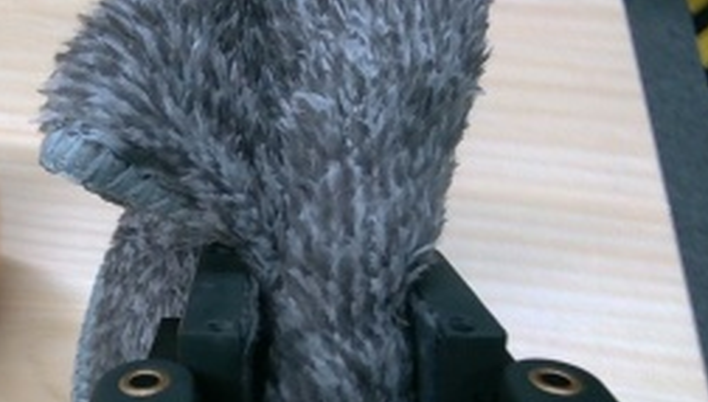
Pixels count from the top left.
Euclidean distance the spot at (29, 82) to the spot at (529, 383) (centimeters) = 28.0
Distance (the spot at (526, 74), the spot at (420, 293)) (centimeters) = 22.7
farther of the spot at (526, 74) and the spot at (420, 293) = spot at (526, 74)
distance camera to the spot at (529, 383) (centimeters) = 7.3
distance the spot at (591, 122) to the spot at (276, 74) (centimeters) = 21.0
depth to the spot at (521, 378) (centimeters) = 7.4
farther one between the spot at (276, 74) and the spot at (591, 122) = spot at (591, 122)
